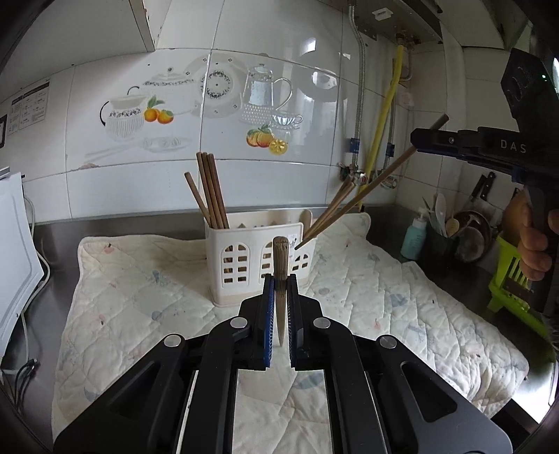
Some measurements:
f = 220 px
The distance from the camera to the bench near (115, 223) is 357 mm.
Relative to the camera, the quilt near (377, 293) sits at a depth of 402 mm.
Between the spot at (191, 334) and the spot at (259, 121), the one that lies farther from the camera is the spot at (259, 121).
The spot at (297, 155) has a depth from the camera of 501 mm.
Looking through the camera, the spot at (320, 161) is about 534 mm away.
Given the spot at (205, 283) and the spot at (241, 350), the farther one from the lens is the spot at (205, 283).
